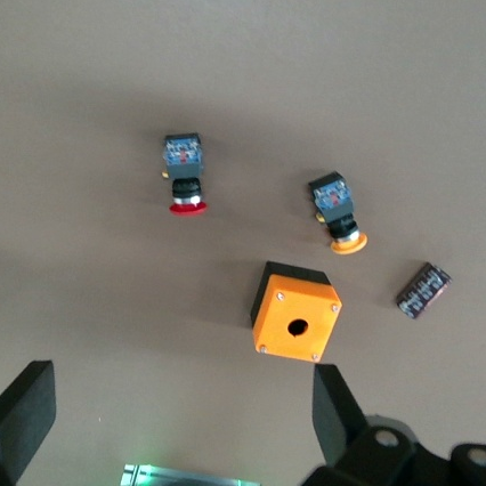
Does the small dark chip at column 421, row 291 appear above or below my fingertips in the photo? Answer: The small dark chip at column 421, row 291 appears above the fingertips in the photo.
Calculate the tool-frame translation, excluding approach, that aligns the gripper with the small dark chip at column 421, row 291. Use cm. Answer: The in-plane displacement from the gripper axis to the small dark chip at column 421, row 291 amounts to 24cm right and 7cm down.
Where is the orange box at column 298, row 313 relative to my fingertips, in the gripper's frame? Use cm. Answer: In the end effector's own frame, reaching the orange box at column 298, row 313 takes a move of 10cm right, 8cm down and 28cm forward.
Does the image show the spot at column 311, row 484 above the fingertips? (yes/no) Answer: No.
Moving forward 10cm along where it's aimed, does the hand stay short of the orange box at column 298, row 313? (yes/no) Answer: Yes.
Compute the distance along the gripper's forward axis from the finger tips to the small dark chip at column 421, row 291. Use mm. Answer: Looks like 325mm.
